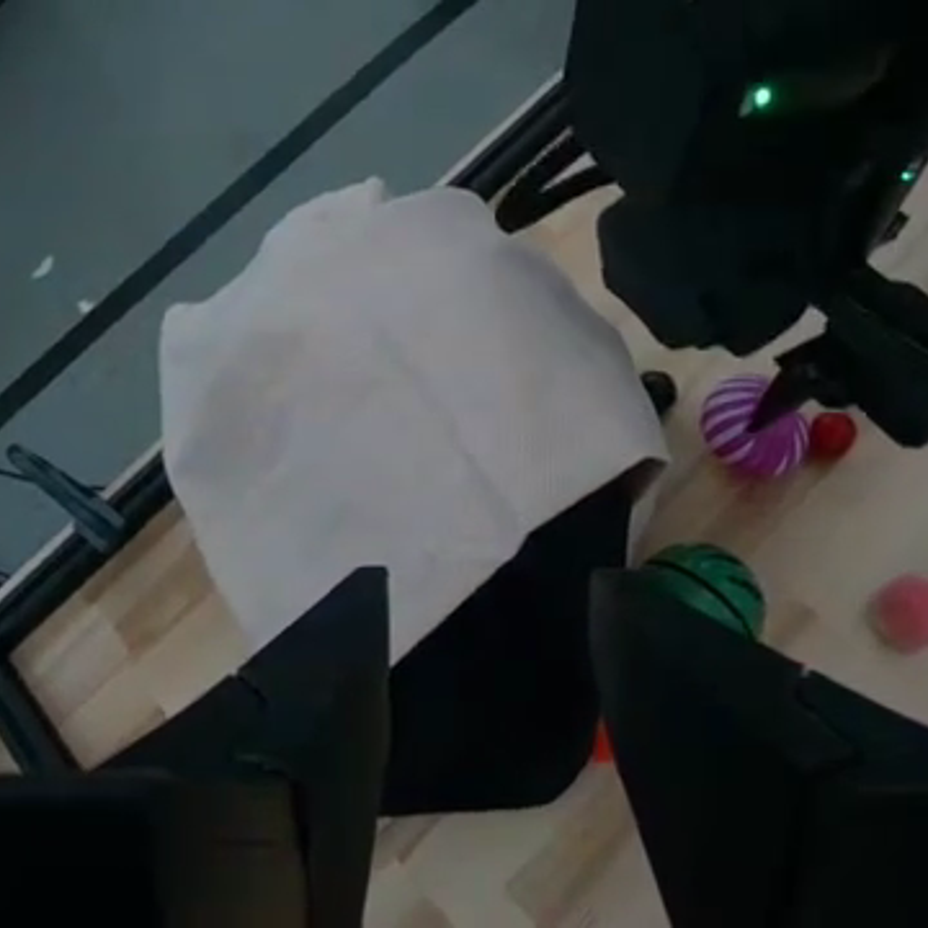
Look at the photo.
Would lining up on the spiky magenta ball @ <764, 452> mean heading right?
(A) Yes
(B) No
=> (A)
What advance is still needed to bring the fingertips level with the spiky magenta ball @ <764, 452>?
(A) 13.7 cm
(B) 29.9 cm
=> (B)
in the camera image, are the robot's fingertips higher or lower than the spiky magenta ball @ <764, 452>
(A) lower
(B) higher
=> (A)
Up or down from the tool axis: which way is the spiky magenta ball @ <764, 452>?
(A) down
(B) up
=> (A)
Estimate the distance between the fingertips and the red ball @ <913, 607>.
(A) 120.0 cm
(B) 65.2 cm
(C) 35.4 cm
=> (C)
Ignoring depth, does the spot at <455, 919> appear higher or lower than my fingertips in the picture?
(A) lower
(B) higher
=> (A)
